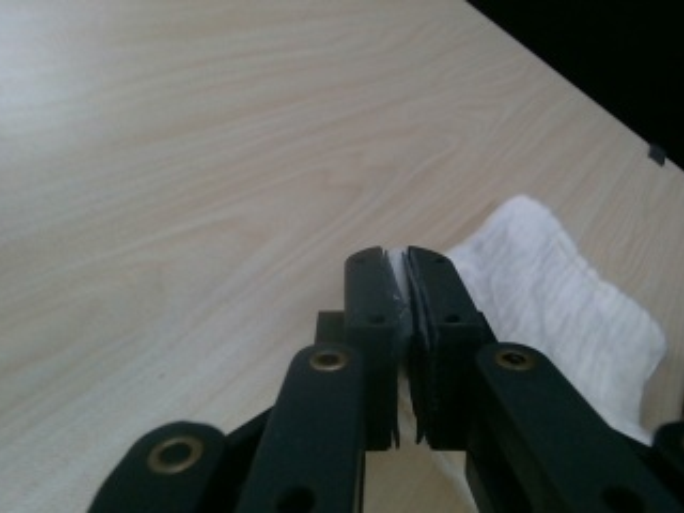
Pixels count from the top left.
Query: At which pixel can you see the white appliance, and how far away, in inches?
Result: I can't tell, because I don't see any white appliance.
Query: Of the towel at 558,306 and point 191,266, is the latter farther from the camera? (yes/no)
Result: no
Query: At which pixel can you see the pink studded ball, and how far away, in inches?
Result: This photo doesn't show any pink studded ball.
